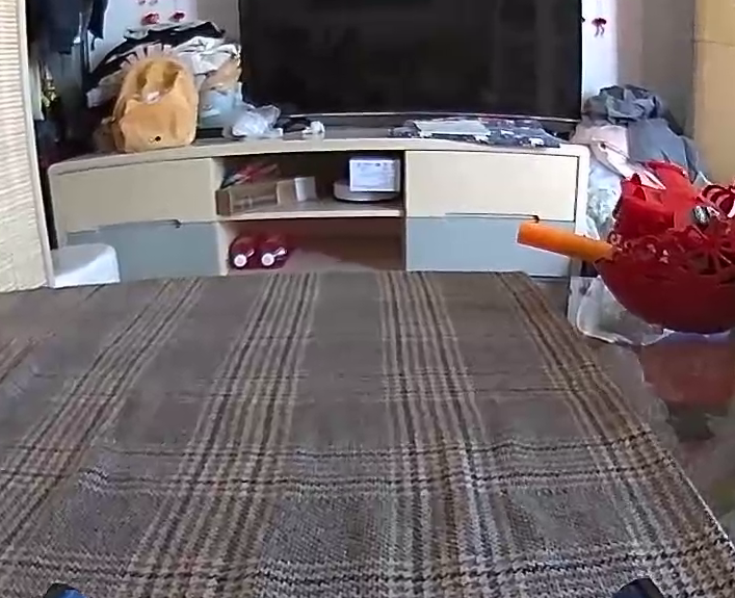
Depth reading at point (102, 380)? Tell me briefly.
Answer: Roughly 45.4 cm.
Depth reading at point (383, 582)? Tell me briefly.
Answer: Roughly 25.4 cm.
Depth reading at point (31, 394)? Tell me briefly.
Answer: Roughly 43.4 cm.
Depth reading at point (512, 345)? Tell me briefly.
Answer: Roughly 50.5 cm.
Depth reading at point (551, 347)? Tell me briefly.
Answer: Roughly 50.1 cm.
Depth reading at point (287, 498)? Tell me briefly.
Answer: Roughly 31.4 cm.
